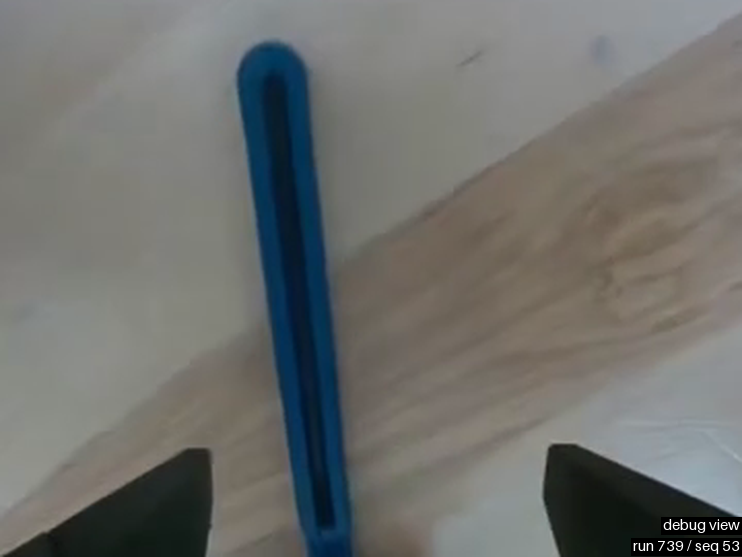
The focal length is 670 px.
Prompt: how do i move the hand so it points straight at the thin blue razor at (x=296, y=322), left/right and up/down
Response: 1.5 cm to the left / 2.0 cm up

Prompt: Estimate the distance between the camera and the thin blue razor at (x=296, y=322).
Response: Roughly 11.4 cm

